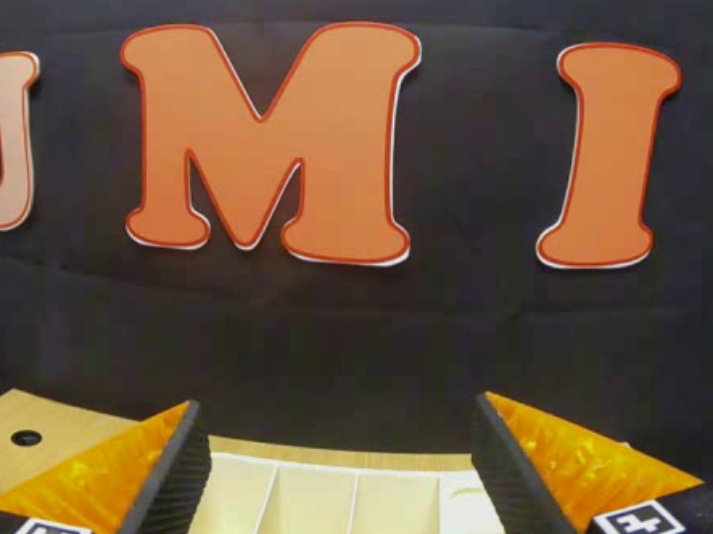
Input: Compute the depth of the spot at (23, 414) in camera coordinates.
Output: 29.3 in
Input: how far behind the spot at (642, 361), depth-wise, is the spot at (266, 423)?
Output: 4.5 in
Input: Do you think the spot at (498, 438) or the spot at (654, 410) is closer to the camera?
Output: the spot at (498, 438)
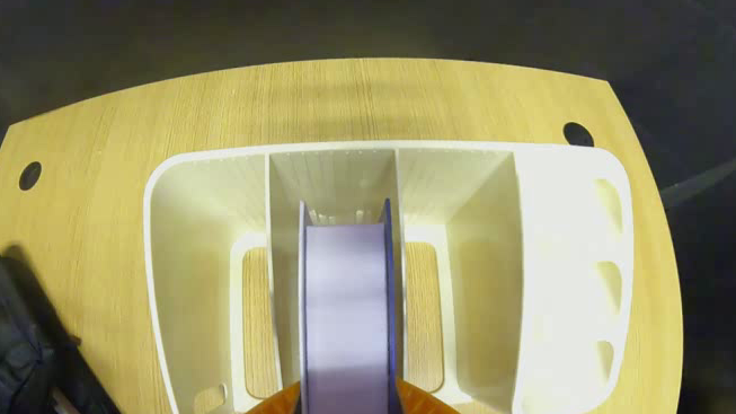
Input: Compute the depth of the wooden desk at pixel (112, 166) in camera coordinates.
Output: 15.7 in
Input: how far behind the spot at (548, 232), depth-wise, is the spot at (489, 47)?
Output: 7.3 in
Input: Do you think the book at pixel (347, 335) or the white bookshelf at pixel (572, 278) is closer to the camera?
Output: the book
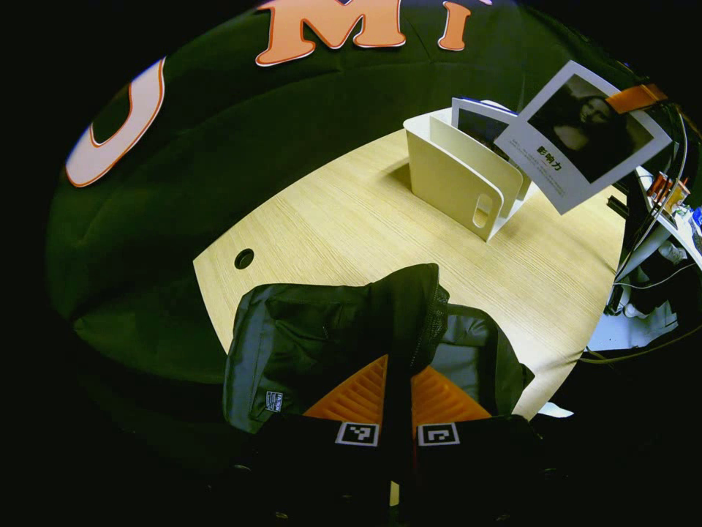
Input: Compute the depth of the spot at (494, 157) in camera coordinates.
Output: 12.6 in
Input: Do you think the black schoolbag at pixel (320, 344) or the wooden table at pixel (363, 227) is closer to the camera?
Output: the black schoolbag
